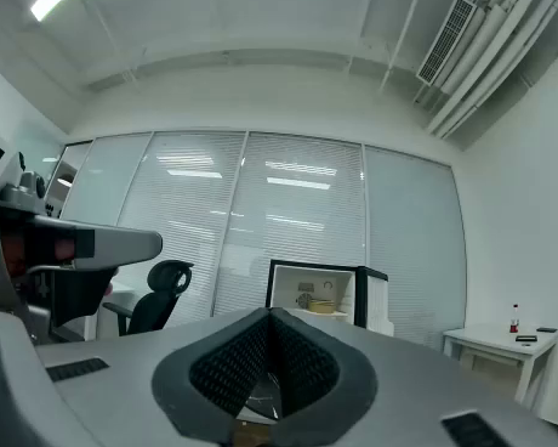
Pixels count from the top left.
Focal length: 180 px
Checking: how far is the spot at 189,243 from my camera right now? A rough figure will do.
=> 1.4 metres
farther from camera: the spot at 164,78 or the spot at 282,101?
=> The spot at 164,78
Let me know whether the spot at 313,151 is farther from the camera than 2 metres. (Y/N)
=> N
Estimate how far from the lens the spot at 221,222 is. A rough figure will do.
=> 1.4 metres
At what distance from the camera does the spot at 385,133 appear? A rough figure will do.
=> 1.6 metres
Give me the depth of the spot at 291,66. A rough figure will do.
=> 1.9 metres
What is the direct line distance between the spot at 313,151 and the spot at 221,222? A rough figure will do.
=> 1.0 metres
